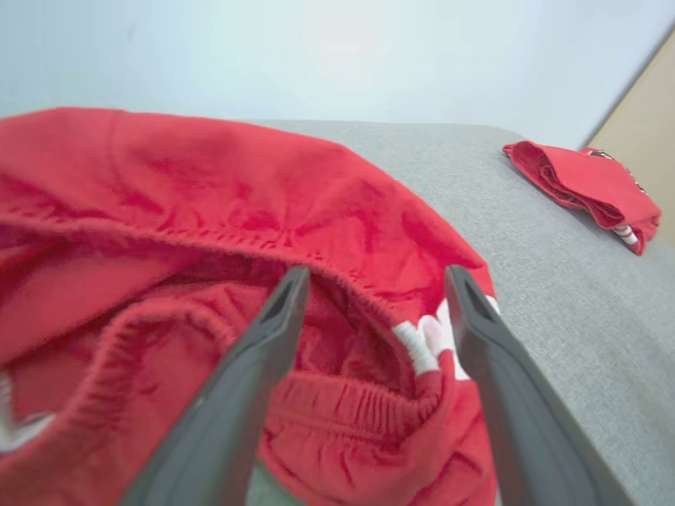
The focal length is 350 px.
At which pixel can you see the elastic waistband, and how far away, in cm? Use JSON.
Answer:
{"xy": [344, 408], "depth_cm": 10.0}

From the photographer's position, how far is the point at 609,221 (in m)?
0.29

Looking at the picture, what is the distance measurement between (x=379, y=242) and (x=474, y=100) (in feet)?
2.07

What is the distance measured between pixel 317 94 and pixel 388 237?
0.44 metres

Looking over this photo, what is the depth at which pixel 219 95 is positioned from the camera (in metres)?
0.45

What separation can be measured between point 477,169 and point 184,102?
14.40 inches

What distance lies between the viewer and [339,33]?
455 mm

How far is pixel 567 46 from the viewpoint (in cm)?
61.6

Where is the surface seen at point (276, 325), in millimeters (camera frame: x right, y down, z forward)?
(-14, 17, 84)

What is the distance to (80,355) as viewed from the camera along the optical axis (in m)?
0.11

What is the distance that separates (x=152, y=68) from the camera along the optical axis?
0.40 m

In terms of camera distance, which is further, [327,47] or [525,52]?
[525,52]

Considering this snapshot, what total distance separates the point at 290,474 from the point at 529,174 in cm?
36.0

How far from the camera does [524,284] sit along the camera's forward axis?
21.9 centimetres

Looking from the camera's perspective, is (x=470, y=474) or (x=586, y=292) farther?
(x=586, y=292)

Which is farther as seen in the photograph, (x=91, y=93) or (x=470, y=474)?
(x=91, y=93)

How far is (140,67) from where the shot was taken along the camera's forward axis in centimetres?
39.3

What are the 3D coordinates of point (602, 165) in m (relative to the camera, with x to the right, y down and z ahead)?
(0.301, -0.100, 0.359)
